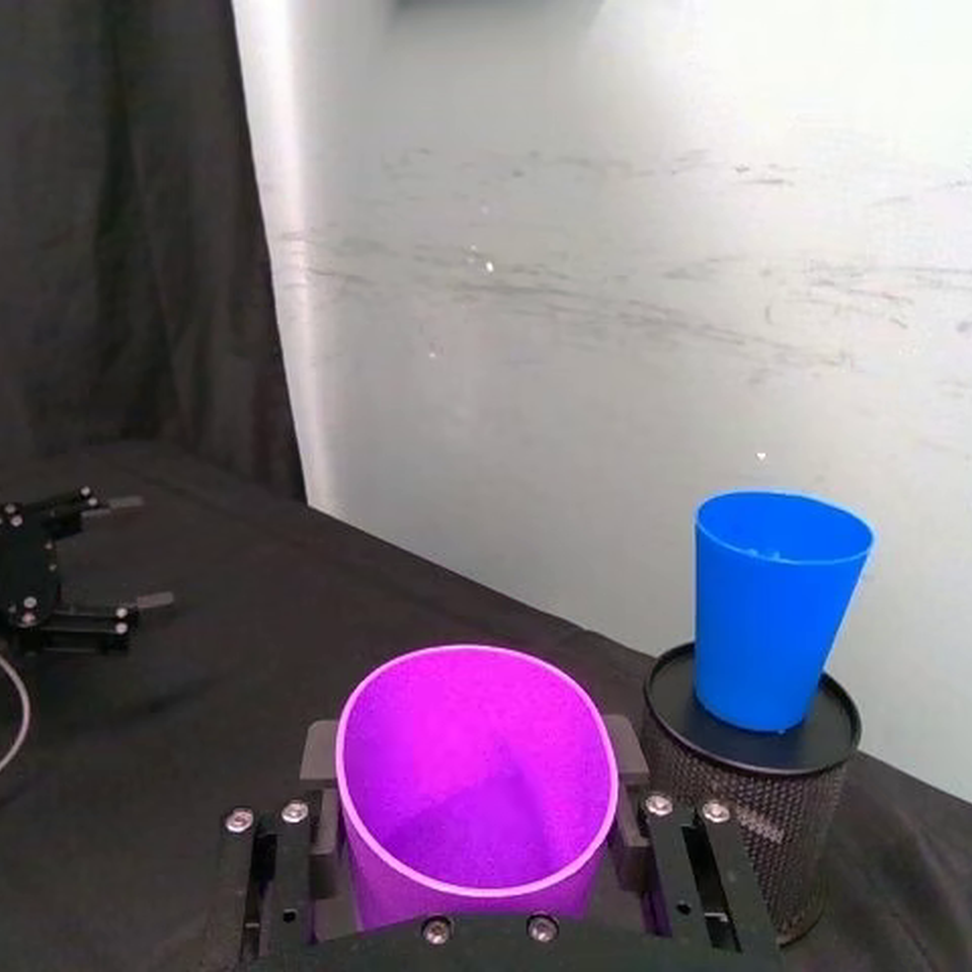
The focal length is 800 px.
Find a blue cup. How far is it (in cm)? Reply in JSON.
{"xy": [788, 612], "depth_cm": 28.3}
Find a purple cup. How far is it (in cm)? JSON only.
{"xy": [478, 784], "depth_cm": 17.1}
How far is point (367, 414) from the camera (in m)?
1.080
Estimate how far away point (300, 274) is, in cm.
108.4
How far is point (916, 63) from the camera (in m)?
0.557
